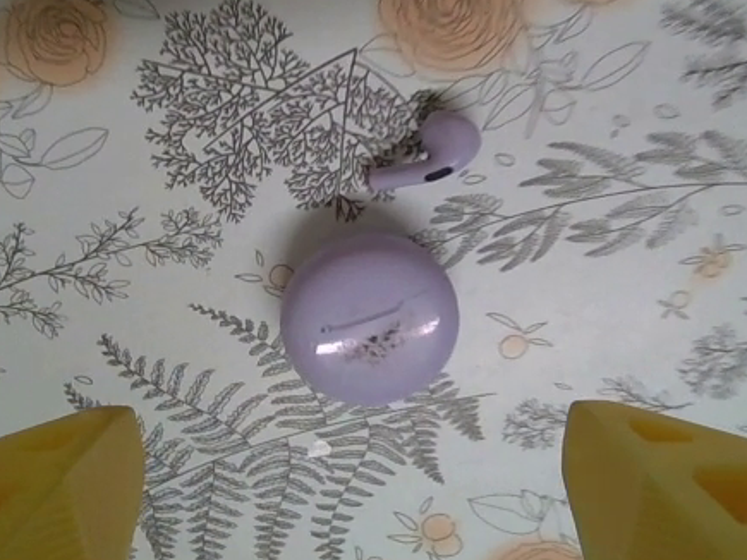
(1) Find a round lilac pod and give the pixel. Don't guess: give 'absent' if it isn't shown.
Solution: column 368, row 316
